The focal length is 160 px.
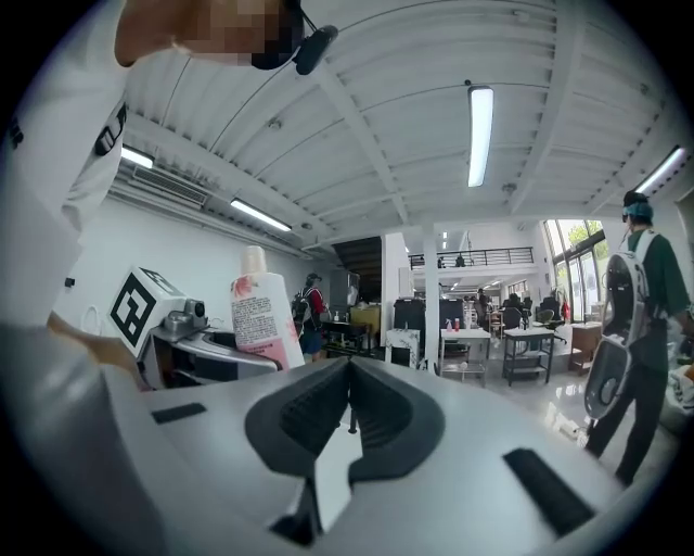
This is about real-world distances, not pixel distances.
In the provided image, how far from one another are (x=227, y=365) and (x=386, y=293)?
331.9cm

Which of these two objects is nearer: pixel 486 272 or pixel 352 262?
pixel 352 262

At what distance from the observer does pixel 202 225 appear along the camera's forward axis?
2601mm

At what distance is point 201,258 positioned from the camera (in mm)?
2717

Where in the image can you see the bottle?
(265, 315)

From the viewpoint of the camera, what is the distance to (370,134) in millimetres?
1401

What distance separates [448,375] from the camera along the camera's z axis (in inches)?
95.06

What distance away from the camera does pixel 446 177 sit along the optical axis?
1.93m

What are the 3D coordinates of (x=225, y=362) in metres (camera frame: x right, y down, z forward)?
(-0.110, 0.074, 0.115)

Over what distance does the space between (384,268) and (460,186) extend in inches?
80.54

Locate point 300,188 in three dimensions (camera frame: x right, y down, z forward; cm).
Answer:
(-79.4, -146.3, 240.3)

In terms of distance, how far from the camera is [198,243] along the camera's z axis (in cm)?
267.2

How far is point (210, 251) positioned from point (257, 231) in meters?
1.25

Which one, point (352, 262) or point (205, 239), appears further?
point (352, 262)

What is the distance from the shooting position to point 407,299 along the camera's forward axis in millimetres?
3139

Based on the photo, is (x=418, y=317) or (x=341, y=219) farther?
(x=341, y=219)

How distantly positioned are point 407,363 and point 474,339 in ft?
3.49

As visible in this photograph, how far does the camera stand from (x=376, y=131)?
1.40m
